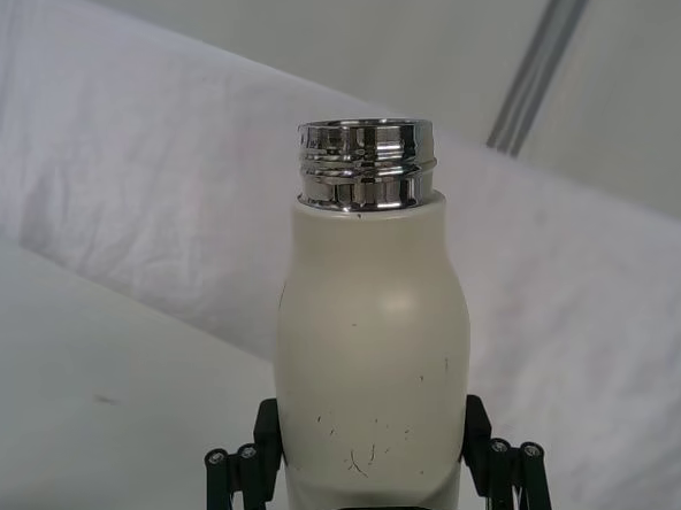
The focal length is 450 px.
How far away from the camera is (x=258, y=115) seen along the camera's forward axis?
1.769 feet

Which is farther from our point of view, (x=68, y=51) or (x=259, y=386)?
(x=68, y=51)

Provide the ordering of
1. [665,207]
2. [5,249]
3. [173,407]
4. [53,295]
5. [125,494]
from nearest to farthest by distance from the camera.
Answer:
[125,494], [173,407], [53,295], [5,249], [665,207]

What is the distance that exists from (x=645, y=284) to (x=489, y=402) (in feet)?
0.716

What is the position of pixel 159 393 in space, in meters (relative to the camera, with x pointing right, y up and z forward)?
(-0.163, -0.125, 0.407)

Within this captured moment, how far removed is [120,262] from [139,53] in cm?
26.9

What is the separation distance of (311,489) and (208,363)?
354 millimetres

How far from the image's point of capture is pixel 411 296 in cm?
13.0

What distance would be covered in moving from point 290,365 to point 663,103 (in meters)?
0.744

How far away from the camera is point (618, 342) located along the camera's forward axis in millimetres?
492

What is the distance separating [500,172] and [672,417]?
339 millimetres

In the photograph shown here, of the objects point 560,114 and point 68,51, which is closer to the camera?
point 68,51

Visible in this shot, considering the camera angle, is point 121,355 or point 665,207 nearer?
point 121,355

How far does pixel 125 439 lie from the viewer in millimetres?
345

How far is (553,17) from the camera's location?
0.656 m

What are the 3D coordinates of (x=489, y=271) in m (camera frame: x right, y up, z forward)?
(0.169, -0.019, 0.507)

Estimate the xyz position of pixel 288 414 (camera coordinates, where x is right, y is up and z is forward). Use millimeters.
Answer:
(-17, -52, 147)

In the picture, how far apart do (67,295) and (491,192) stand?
1.579 ft

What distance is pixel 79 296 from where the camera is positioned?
511mm

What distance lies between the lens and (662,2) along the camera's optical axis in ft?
2.055

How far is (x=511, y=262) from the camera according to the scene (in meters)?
0.501

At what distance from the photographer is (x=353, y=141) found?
12.2cm

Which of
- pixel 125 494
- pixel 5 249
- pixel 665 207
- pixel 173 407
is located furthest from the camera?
pixel 665 207
